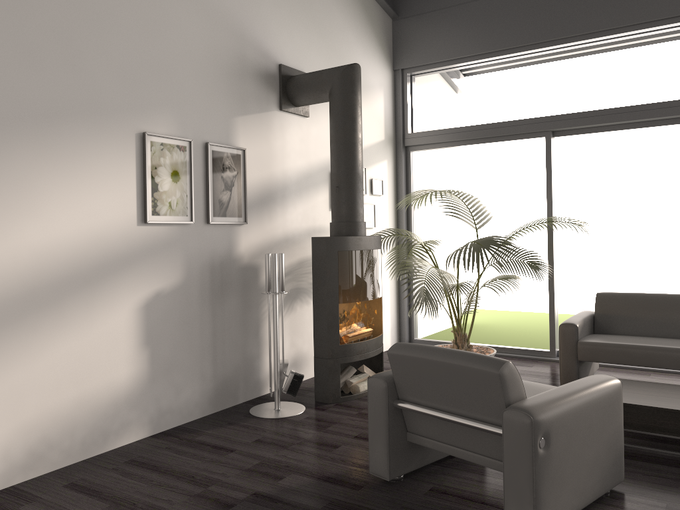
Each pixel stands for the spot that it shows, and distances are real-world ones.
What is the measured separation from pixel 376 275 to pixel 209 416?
164 cm

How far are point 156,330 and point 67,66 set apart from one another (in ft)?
5.48

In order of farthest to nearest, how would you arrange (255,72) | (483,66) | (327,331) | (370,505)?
(483,66)
(255,72)
(327,331)
(370,505)

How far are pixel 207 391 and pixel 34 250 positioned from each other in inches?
62.9

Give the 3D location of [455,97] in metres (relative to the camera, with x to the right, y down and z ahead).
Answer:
(1.57, -1.84, 8.04)

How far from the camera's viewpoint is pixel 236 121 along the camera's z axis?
444 centimetres

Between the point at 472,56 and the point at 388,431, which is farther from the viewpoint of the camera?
the point at 472,56

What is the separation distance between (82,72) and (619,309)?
4391 mm

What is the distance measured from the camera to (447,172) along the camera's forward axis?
25.5 ft

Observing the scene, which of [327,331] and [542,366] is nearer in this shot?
[327,331]

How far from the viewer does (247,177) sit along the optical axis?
4.53 meters

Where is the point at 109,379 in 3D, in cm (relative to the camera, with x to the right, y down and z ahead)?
(-137, 87, 350)

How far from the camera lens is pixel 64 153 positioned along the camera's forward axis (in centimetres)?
328

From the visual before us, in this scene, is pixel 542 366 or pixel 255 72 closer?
pixel 255 72

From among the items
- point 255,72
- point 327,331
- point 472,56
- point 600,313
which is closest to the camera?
point 327,331

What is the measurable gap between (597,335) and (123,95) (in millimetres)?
3915

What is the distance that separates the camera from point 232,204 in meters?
4.37

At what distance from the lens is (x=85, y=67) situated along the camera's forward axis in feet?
11.2

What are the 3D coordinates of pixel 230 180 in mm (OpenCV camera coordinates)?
(-808, -384, 4354)

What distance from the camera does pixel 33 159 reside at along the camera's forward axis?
3136 millimetres

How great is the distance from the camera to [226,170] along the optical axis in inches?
170

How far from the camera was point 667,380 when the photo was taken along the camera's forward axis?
190 inches

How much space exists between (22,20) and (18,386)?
1.91m
